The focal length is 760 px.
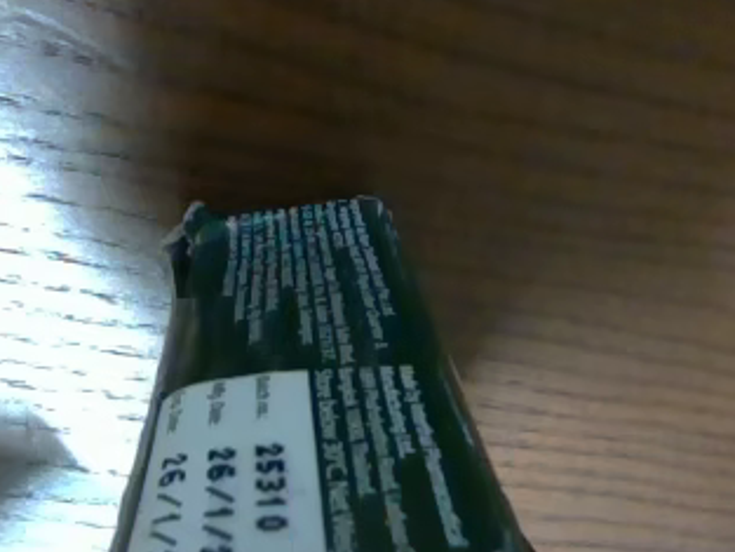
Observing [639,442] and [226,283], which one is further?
[639,442]

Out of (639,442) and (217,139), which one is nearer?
(217,139)

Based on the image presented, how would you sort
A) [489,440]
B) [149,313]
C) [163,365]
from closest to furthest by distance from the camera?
[163,365] < [149,313] < [489,440]

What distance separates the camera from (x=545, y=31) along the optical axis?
8.7cm

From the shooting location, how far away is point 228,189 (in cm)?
8.8

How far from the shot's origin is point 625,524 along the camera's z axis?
13.1 centimetres

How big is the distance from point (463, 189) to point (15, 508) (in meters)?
0.075

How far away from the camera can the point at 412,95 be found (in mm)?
87

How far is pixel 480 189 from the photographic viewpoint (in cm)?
9.5

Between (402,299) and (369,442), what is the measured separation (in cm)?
2.0

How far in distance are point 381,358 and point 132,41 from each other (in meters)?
0.043

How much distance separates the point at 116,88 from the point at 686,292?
81 mm

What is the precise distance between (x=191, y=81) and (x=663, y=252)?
66 millimetres

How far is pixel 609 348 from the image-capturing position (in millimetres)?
111

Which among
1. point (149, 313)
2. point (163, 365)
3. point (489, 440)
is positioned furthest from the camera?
point (489, 440)

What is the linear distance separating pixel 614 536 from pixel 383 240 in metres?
0.079

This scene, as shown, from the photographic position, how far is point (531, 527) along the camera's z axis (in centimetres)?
12.7

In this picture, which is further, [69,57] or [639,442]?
[639,442]

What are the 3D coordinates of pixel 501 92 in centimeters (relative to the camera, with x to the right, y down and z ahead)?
(1.5, -2.1, 8.9)

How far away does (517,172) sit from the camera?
0.095 metres

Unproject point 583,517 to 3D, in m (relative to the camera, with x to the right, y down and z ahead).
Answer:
(0.035, 0.039, 0.128)

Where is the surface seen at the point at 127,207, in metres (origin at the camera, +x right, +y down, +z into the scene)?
(-0.028, -0.008, 0.087)

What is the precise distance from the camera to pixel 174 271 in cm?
8.8
